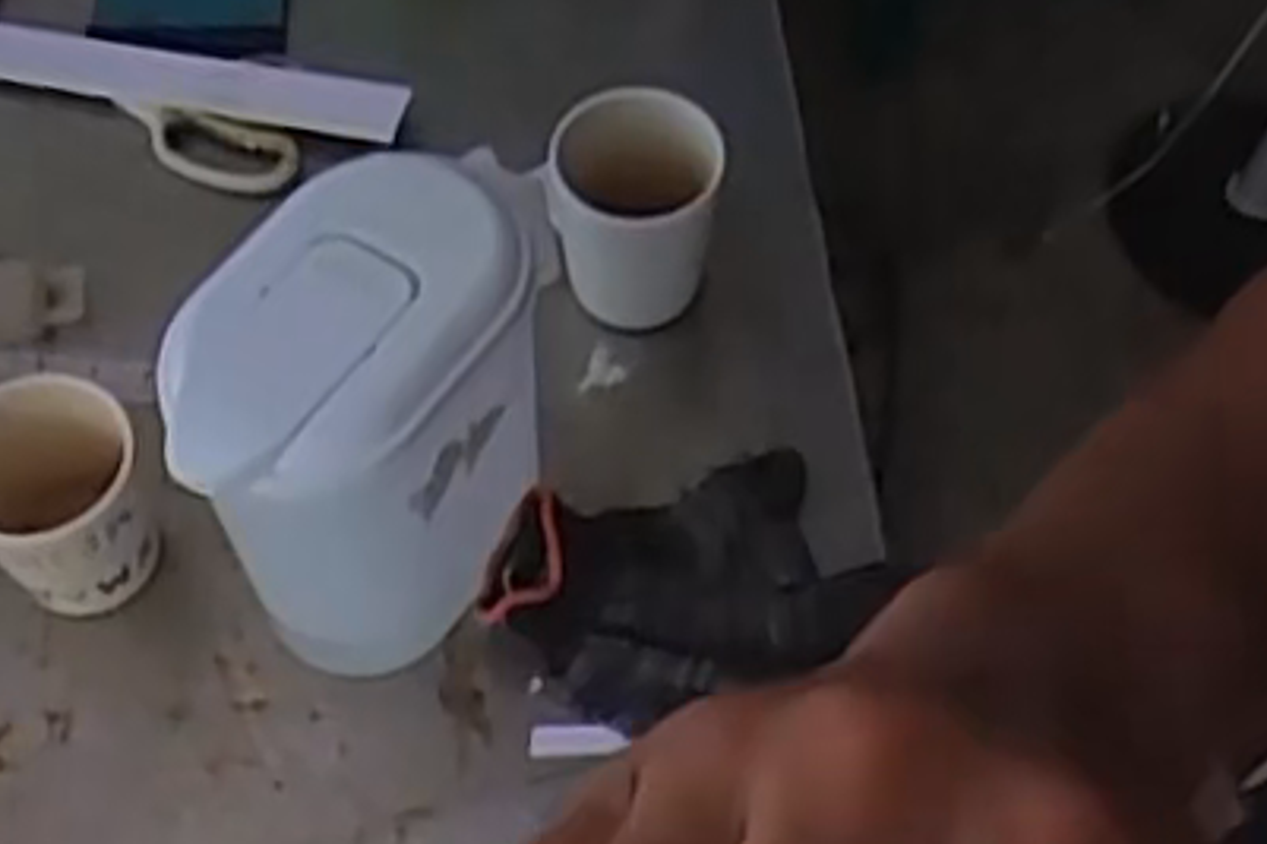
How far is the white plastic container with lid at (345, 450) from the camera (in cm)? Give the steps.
Edges: (358, 156), (358, 680)
Actual size ≈ 20.0 cm
Size in the image = 680 - 156 = 524 px
Focal length ≈ 1780 px
Distance from the camera = focal length · actual size / size in the image = 1780 · 20.0 / 524 = 67.9 cm
